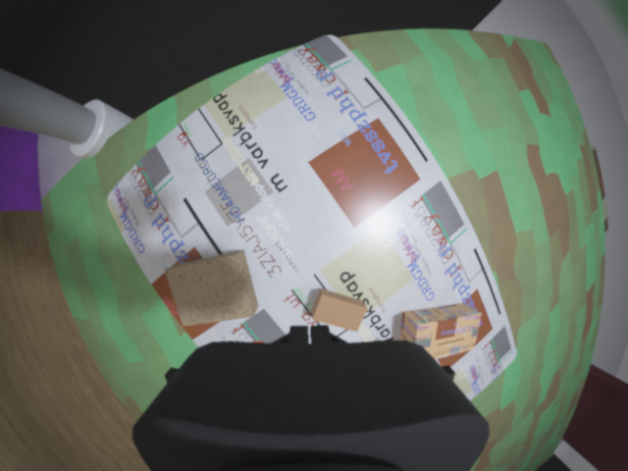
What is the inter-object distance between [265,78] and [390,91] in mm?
158

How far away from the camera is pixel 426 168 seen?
0.276m

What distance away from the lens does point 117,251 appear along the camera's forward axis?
0.863 ft

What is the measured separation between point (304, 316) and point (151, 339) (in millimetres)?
224

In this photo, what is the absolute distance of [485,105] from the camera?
10.83 inches

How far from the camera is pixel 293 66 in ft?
0.847

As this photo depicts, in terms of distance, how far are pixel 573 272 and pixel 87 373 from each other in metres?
1.020

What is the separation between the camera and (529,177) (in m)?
0.287

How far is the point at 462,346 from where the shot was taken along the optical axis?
250mm

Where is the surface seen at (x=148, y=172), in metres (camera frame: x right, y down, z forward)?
(-0.211, -0.081, 0.258)

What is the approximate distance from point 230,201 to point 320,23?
18.37 inches

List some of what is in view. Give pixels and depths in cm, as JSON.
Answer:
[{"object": "block", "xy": [339, 310], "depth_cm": 25.6}, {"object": "box", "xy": [213, 288], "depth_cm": 23.9}]

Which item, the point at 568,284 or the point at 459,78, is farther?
the point at 568,284

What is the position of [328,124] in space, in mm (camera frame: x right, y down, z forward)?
(17, -130, 266)

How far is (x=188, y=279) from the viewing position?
0.236 m

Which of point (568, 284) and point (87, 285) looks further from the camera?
point (568, 284)

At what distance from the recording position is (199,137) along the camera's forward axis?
0.259 metres

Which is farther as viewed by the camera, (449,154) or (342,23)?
(342,23)
